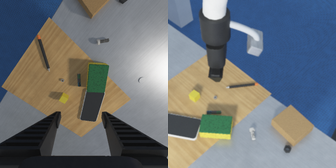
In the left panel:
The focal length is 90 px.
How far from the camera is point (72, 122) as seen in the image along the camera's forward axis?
0.396 meters

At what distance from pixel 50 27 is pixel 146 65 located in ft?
1.047

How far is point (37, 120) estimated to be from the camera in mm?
387

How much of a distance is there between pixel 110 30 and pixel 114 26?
1.5 cm

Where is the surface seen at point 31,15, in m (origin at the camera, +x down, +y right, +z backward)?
(-0.609, -0.466, -0.830)

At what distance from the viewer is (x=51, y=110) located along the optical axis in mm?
366

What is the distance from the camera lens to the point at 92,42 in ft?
0.917

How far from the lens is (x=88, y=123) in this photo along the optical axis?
0.401 meters

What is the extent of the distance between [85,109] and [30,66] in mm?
243

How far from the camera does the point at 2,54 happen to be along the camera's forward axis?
945 mm

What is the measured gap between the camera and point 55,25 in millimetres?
256

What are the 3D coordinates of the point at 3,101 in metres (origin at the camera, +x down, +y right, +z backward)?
(0.067, -0.301, -0.344)

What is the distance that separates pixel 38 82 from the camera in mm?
319

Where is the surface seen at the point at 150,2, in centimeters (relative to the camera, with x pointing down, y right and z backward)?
(-21.2, 17.3, -24.8)

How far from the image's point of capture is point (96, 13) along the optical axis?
0.827 ft

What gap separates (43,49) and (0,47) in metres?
0.997
